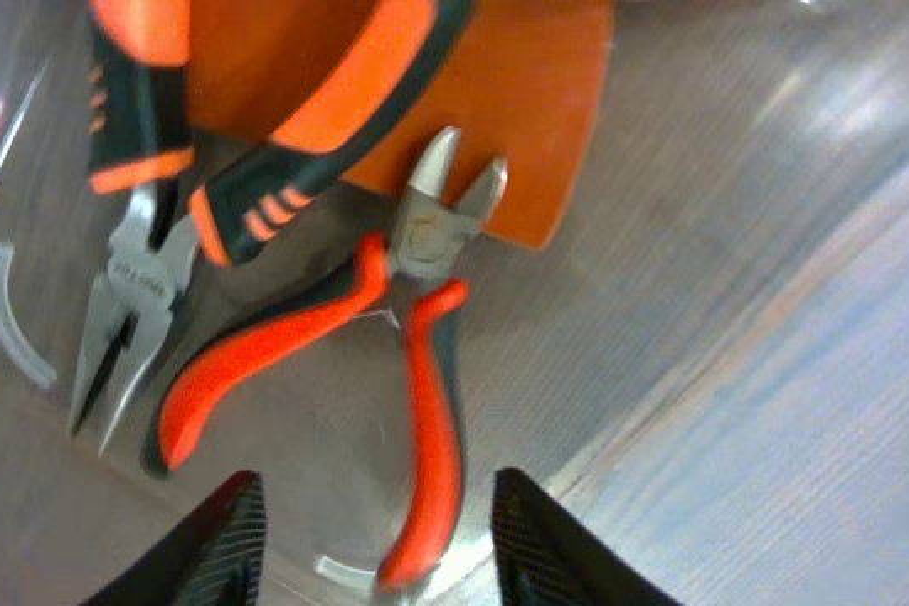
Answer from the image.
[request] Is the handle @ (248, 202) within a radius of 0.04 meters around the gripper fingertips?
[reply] No
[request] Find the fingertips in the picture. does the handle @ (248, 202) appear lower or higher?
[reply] Higher
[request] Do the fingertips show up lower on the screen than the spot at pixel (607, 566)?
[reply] No
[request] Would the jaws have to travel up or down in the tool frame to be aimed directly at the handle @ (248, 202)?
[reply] Up
